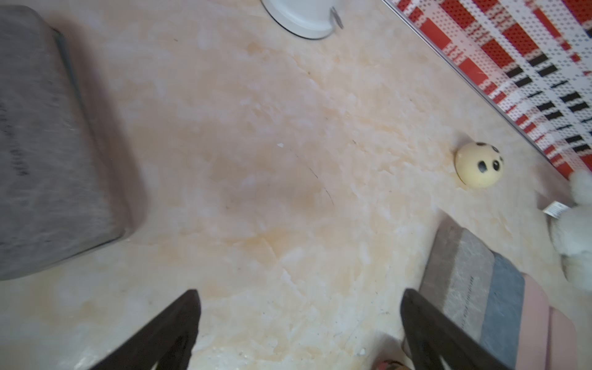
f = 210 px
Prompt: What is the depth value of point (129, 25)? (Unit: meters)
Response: About 0.194 m from the camera.

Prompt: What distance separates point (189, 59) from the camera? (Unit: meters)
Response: 0.208 m from the camera.

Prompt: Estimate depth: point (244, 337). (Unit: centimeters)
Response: 18.0 cm or so.

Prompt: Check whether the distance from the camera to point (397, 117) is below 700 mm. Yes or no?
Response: yes

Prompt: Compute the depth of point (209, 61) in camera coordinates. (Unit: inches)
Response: I'd estimate 8.5 in.

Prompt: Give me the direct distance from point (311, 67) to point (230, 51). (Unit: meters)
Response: My estimate is 0.098 m.

